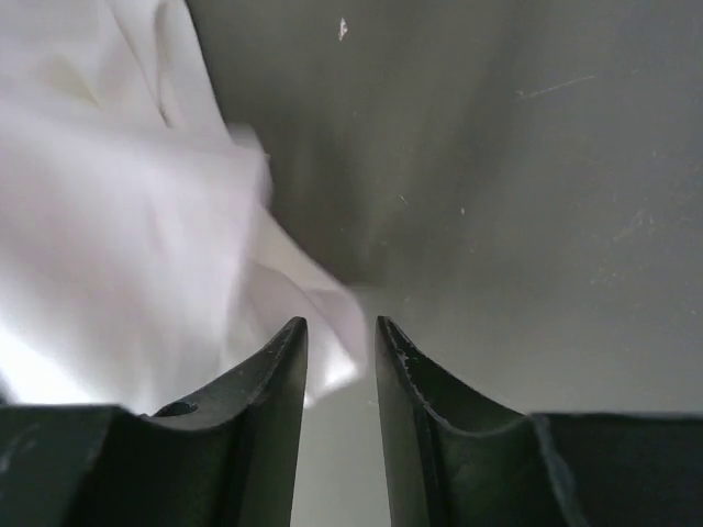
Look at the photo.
Prompt: Please report the distance between the lens and the spot at pixel 243,206. (in inches) A rough figure will do.
Response: 7

Prompt: What's the range from the camera to the spot at pixel 305,293 in inches? A rough figure will do.
Response: 7

Prompt: How far does the spot at pixel 269,234 lie from the point of view of this shot in inches? A rough figure will do.
Response: 7

Prompt: what is distance between the spot at pixel 414,111 and the spot at pixel 229,111
(in inches) A rough figure will do.
Response: 3

Prompt: Please tell me the depth of the spot at pixel 414,111 as seen from the camera. (in inches) A rough figure will do.
Response: 6

Prompt: How far back from the lens is the spot at pixel 95,81 in inches? A rough figure will do.
Response: 8

